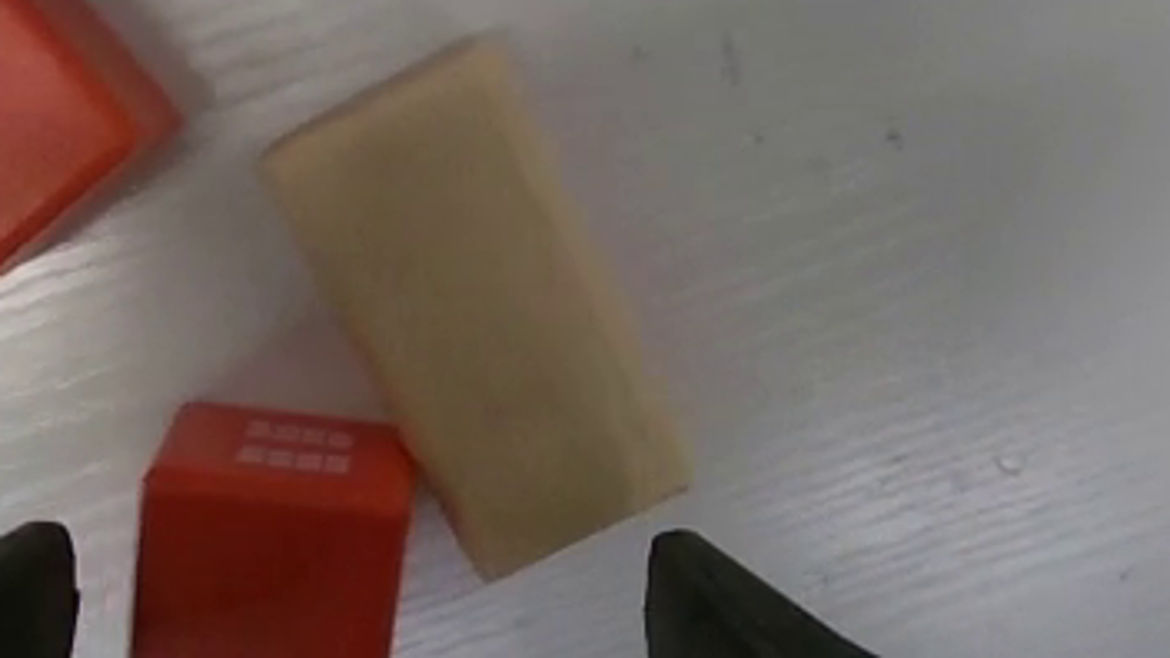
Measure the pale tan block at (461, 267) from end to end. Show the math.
Actual size ≈ 5.8 cm
Edge pixels: (373, 90), (594, 532)
Size in pixels = √((594 − 373)² + (532 − 90)²) = 494 px
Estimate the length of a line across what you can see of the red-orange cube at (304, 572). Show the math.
Actual size ≈ 2.9 cm
Edge pixels: (140, 554), (400, 584)
Size in pixels = √((400 − 140)² + (584 − 554)²) = 262 px
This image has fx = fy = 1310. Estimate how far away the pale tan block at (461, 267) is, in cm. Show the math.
Distance = focal length × actual size / size in pixels = 1310 × 5.8 / 494 = 15.4 cm
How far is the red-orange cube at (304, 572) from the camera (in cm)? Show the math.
Distance = focal length × actual size / size in pixels = 1310 × 2.9 / 262 = 14.5 cm
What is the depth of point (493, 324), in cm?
15.1
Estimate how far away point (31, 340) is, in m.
0.166
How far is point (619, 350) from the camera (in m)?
0.152
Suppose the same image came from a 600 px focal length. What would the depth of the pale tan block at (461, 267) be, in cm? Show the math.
Distance = focal length × actual size / size in pixels = 600 × 5.8 / 494 = 7.0 cm
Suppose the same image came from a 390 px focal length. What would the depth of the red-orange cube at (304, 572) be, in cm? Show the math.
Distance = focal length × actual size / size in pixels = 390 × 2.9 / 262 = 4.3 cm
